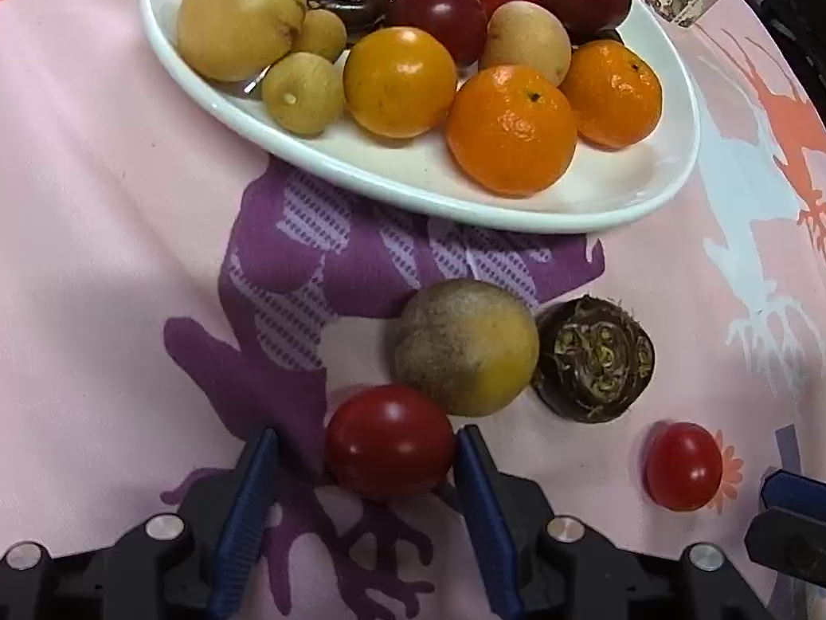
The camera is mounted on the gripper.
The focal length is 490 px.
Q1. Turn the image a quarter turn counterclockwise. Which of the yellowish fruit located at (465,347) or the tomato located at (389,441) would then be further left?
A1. the yellowish fruit

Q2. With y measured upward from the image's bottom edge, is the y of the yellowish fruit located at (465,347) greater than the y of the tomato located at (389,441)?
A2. yes

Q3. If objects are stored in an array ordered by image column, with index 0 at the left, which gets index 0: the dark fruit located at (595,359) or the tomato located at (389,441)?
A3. the tomato

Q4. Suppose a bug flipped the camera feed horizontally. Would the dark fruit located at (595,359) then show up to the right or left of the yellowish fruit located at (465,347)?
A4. left

